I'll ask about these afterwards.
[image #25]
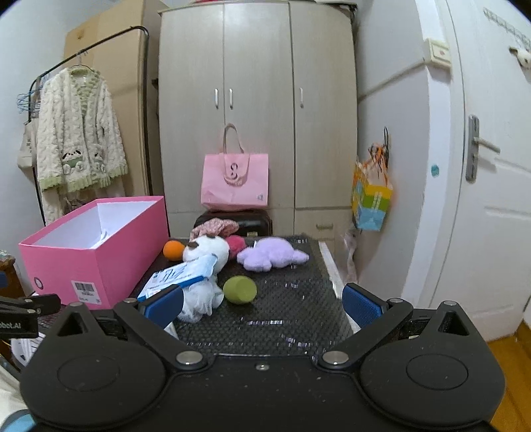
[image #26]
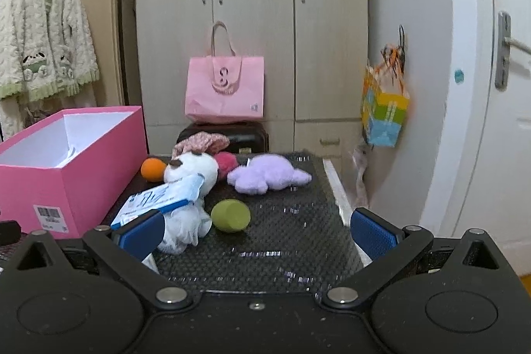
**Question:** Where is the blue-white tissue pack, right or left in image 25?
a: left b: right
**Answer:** a: left

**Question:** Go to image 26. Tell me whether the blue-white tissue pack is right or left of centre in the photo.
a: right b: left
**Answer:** b: left

